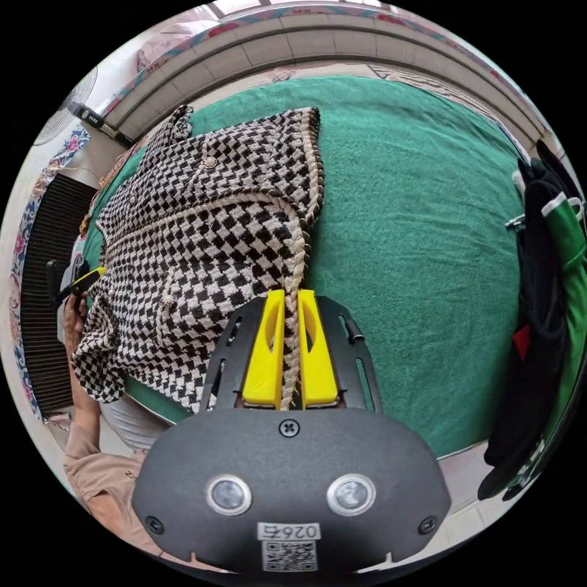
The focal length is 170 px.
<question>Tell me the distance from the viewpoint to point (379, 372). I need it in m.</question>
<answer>0.588 metres</answer>
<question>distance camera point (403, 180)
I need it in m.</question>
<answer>0.562 metres</answer>
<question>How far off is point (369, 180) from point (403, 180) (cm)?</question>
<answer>16.4 centimetres</answer>
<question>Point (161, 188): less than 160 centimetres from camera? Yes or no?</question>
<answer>Yes</answer>
